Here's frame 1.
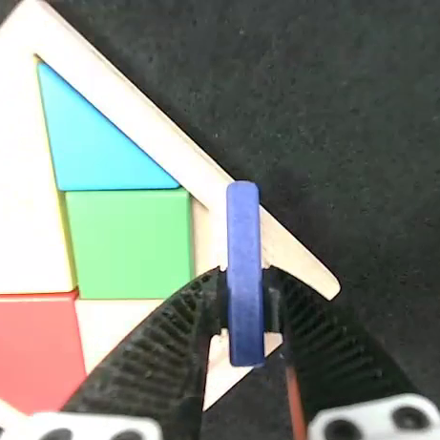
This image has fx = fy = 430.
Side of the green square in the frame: left.
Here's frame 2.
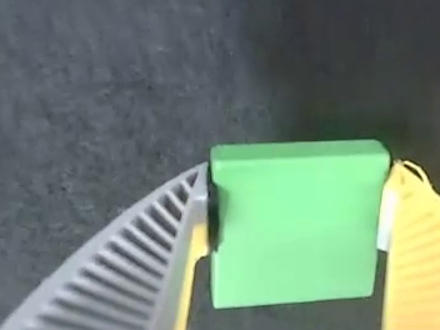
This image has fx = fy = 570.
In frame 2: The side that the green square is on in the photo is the right.
